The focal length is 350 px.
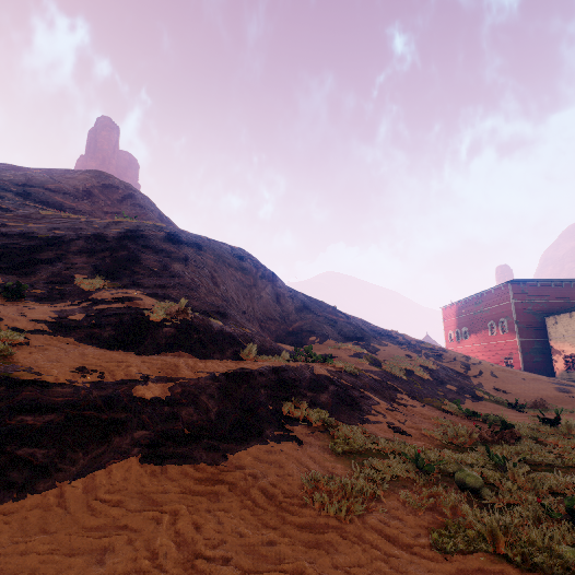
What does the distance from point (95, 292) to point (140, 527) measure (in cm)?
882

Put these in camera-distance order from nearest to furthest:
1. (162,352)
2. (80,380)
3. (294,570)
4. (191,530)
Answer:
(294,570) → (191,530) → (80,380) → (162,352)

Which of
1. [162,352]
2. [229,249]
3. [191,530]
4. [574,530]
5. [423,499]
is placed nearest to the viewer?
[191,530]

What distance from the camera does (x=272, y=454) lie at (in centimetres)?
547

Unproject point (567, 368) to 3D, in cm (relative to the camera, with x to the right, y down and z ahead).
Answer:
(2632, 768, 3390)

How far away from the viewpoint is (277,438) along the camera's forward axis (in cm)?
597

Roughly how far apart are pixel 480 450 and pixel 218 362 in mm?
5667

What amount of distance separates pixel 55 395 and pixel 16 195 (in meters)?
24.2

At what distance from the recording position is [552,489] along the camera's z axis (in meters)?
4.98

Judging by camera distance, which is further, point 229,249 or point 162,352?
point 229,249

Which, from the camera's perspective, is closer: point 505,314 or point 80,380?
point 80,380

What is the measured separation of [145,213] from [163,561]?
1259 inches

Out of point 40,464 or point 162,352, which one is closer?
point 40,464

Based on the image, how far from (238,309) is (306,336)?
493 centimetres

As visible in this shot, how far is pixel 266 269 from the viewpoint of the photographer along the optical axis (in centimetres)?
2433

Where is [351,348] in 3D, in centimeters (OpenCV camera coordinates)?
(293, 282, 1635)

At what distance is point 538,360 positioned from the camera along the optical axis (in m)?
36.3

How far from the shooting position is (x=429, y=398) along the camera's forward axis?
43.3 ft

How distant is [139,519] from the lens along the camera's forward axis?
129 inches

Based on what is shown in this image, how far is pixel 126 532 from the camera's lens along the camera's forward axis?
3.08 metres

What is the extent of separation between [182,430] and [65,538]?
227 cm

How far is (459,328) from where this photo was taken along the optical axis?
4842cm

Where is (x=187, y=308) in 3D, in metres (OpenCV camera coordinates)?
(-2.81, 0.60, 9.68)
